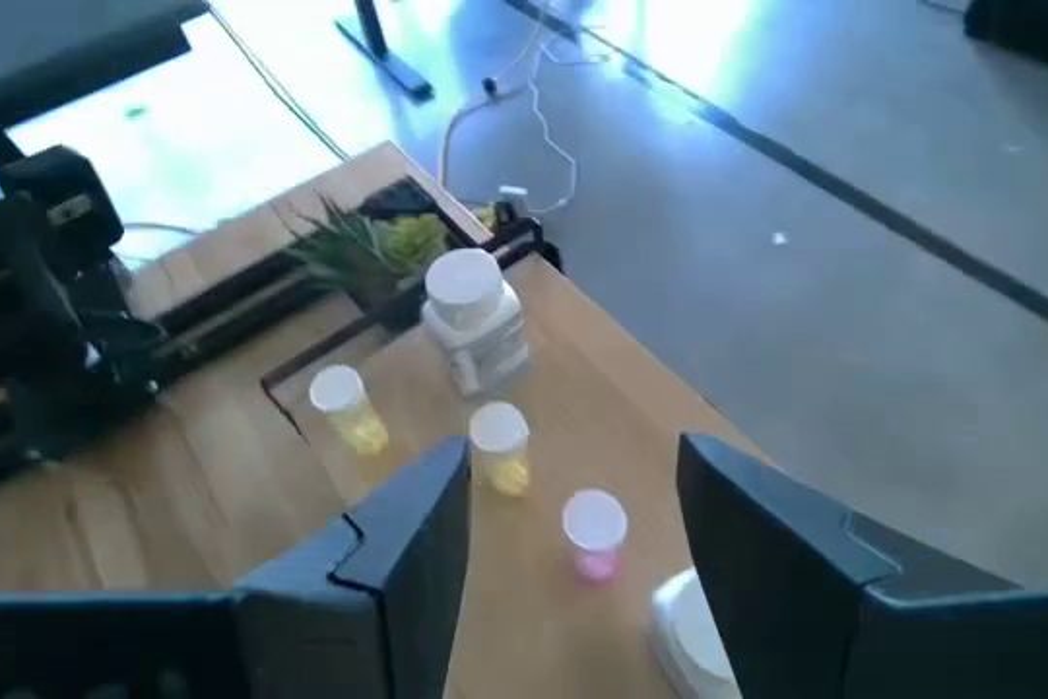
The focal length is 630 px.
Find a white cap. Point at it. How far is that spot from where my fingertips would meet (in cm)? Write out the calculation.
Where the fingertips would meet: pixel (585, 459), depth ≈ 10.9 cm
White cap: pixel (596, 521), depth ≈ 26.6 cm
Ahead = object depth − fingertip depth = 26.6 − 10.9 = 15.7 cm
Right of the fingertips ≈ 2.0 cm
Down from the fingertips ≈ 5.3 cm
Straight-line distance = √(ahead² + right² + down²) = √(15.7² + 2.0² + 5.3²) = 16.7 cm
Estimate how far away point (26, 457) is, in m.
0.533
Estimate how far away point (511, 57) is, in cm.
250.1
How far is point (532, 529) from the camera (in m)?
0.330
